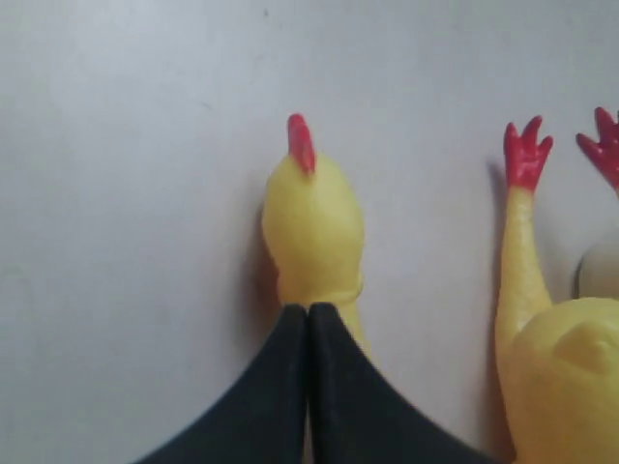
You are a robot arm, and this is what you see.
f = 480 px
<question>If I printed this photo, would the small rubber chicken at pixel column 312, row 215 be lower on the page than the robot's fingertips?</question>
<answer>No.</answer>
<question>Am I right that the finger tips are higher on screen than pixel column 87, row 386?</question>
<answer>Yes.</answer>
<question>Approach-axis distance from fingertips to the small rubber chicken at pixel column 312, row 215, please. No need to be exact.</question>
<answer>Something like 5 cm.</answer>
